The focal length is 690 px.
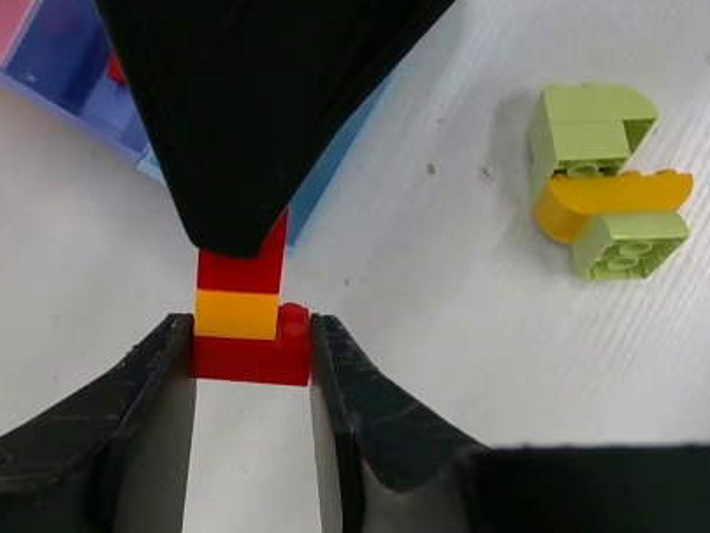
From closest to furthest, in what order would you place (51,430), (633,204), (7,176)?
(51,430) < (633,204) < (7,176)

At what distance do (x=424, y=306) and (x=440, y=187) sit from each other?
2.39 inches

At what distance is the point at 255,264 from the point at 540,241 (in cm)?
25.0

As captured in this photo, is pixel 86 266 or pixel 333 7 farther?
pixel 86 266

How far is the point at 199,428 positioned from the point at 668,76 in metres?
0.29

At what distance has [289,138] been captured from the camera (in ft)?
0.35

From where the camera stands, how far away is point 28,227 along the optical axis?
34.8cm

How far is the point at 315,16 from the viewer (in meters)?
0.09

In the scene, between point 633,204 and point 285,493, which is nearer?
point 633,204

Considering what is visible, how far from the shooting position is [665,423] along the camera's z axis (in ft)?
1.18

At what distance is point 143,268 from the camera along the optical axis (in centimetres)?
35.0

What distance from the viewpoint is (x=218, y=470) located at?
0.35m

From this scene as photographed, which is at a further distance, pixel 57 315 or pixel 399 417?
pixel 57 315

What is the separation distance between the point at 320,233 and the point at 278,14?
0.26 metres

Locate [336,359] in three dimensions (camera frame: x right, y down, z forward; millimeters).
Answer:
(-3, 15, 113)

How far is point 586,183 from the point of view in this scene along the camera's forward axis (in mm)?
321

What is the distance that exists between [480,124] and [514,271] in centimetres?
7.6

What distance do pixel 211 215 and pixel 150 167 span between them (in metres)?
0.18

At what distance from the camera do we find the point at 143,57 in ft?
0.29

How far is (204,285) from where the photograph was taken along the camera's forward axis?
0.13m

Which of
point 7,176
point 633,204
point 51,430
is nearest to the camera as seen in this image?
point 51,430

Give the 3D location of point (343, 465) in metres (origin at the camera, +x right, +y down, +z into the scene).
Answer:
(-0.001, 0.020, 0.071)

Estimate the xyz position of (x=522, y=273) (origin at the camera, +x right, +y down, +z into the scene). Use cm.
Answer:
(8.3, 0.3, 35.4)
